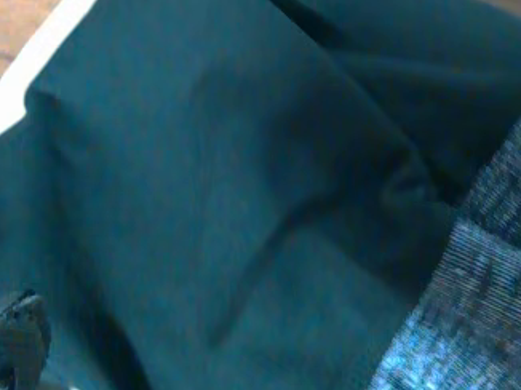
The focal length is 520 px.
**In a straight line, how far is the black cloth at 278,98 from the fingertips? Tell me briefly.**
Roughly 12.7 cm.

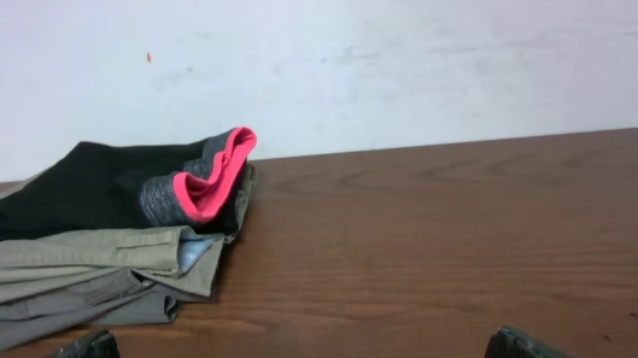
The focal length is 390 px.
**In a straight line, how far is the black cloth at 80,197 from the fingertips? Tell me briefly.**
Roughly 37.4 cm.

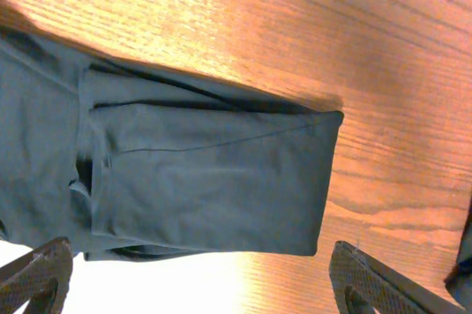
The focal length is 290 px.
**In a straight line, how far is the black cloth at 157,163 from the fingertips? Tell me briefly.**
Roughly 18.5 cm.

